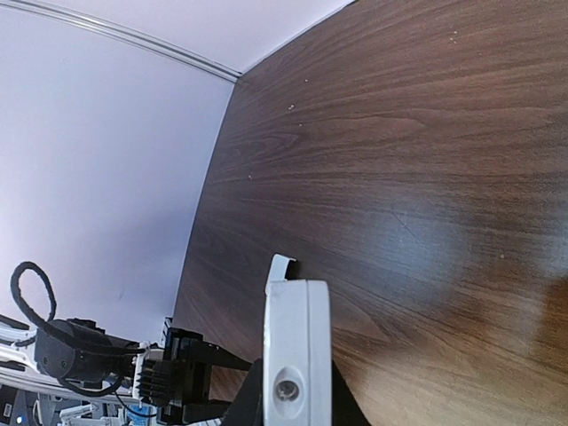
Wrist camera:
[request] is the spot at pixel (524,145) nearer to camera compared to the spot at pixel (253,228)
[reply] Yes.
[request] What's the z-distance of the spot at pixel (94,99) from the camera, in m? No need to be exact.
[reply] 0.63m.
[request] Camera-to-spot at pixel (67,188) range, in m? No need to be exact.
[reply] 0.61m.
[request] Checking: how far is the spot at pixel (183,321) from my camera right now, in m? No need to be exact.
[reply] 0.64m.
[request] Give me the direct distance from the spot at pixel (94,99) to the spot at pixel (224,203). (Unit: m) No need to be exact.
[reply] 0.46m.
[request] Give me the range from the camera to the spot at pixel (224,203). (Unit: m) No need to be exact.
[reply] 0.59m.
